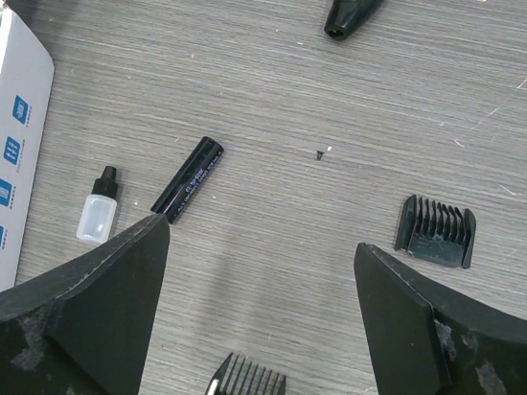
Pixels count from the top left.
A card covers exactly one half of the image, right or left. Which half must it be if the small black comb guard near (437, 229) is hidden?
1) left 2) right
2
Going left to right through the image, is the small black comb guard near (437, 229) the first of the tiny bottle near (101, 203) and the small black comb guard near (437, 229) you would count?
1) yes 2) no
2
